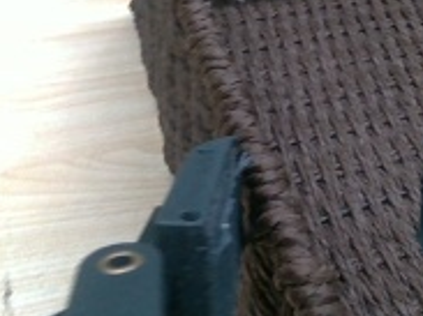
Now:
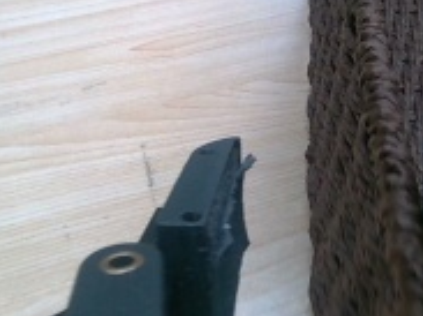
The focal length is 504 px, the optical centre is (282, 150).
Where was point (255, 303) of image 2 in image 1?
out of view
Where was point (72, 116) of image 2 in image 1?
out of view
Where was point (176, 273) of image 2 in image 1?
on the gripper
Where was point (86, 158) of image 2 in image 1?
out of view
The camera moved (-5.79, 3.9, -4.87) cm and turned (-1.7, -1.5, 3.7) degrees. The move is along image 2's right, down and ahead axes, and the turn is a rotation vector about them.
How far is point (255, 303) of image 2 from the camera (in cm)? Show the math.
Same point in image 1: out of view, so can't triangulate
Depth by eye ≈ 21.7 cm
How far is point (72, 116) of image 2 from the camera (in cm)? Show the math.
Same point in image 1: out of view, so can't triangulate
Depth by eye ≈ 28.1 cm
